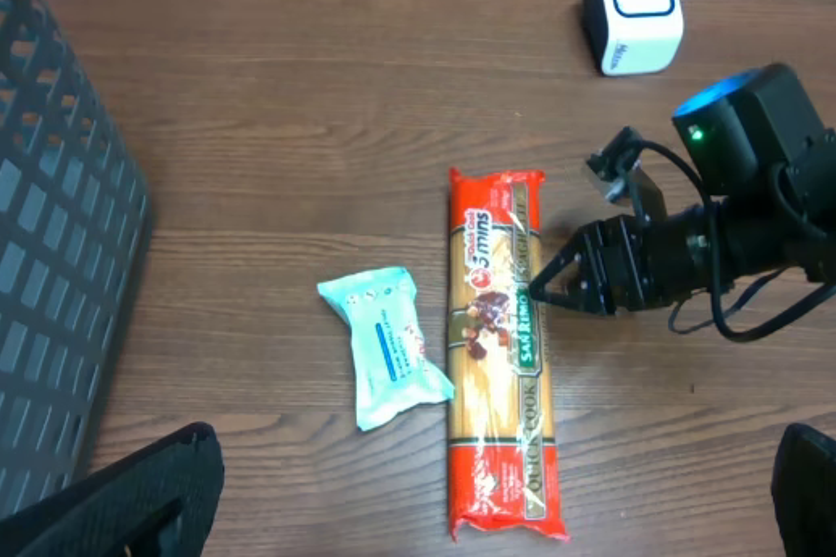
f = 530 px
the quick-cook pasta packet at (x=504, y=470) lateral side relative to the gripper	right
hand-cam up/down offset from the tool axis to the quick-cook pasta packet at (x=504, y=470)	down by 232 millimeters
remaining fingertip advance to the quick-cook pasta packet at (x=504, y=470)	210 millimeters
